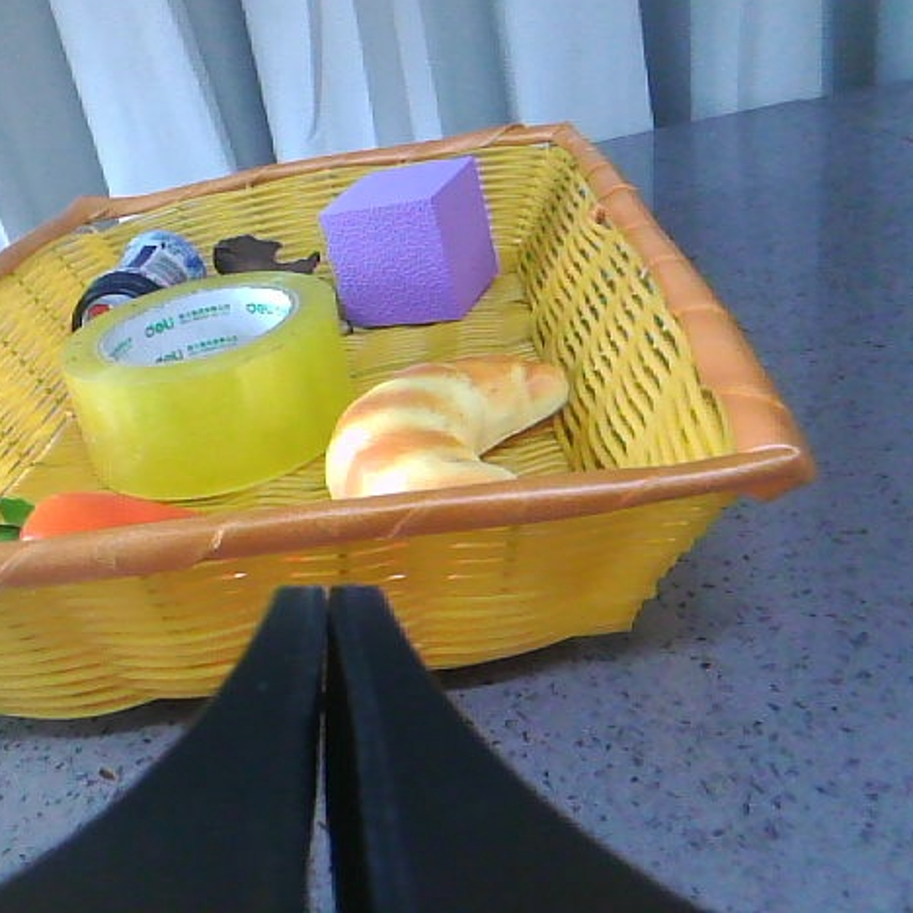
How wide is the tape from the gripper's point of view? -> The width of the tape is 0.105 m.
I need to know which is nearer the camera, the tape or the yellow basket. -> Weighing the tape against the yellow basket for camera distance, the nearer is the yellow basket.
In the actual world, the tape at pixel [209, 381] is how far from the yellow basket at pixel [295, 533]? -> Going straight from the tape to the yellow basket covers 0.155 m.
